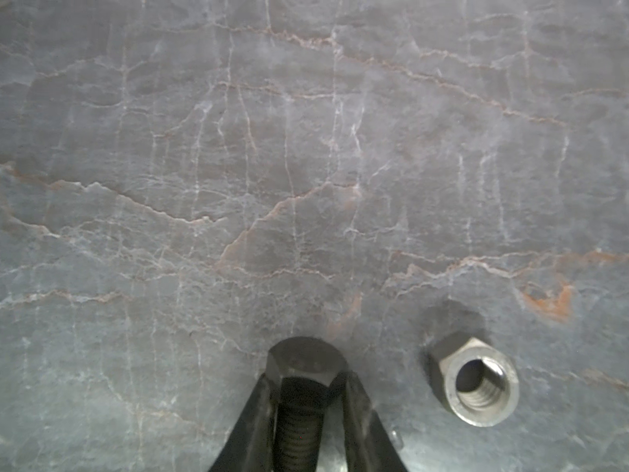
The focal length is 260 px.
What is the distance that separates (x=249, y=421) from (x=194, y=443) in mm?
49

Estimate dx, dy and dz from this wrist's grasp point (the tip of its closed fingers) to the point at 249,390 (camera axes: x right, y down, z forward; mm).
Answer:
(-22, 5, 6)

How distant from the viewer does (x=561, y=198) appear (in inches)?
3.95

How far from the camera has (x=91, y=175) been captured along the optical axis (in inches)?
4.27

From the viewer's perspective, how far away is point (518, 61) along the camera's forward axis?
4.08 inches

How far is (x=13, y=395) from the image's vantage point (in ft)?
0.343

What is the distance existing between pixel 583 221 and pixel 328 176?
0.096m

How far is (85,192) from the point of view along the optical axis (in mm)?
108

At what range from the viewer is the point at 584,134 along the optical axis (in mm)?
101

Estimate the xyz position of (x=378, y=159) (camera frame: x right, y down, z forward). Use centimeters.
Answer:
(2.5, -2.8, 10.4)

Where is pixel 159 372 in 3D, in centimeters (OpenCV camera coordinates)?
(-6.1, 5.0, 10.3)

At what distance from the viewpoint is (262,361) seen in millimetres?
101

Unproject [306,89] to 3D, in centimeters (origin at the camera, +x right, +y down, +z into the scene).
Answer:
(-0.3, -5.6, 10.7)

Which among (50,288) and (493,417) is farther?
(50,288)

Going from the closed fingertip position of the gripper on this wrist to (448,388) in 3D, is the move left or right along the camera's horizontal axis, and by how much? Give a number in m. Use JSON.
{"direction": "right", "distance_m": 0.046}

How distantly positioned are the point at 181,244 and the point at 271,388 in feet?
0.202

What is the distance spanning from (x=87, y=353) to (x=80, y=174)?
0.069 meters

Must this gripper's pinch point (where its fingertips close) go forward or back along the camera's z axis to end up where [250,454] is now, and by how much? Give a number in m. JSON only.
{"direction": "back", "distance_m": 0.032}

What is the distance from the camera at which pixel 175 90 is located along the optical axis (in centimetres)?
10.9

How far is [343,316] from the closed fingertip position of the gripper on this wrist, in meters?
0.026

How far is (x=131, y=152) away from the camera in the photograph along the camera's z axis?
10.8 cm

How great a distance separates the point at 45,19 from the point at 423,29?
0.539ft

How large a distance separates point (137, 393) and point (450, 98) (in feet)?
0.538
